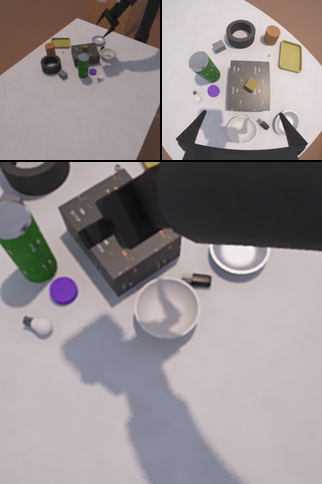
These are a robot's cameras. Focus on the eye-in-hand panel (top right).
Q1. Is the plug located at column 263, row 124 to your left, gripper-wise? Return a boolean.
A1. false

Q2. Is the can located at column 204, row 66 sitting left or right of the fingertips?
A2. left

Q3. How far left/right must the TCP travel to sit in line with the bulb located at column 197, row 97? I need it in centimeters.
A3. left by 15.2 cm

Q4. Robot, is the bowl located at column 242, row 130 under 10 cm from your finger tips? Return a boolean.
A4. false

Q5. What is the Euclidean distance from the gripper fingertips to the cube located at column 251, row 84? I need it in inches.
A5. 4.7 in

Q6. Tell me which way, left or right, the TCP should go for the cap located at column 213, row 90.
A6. left

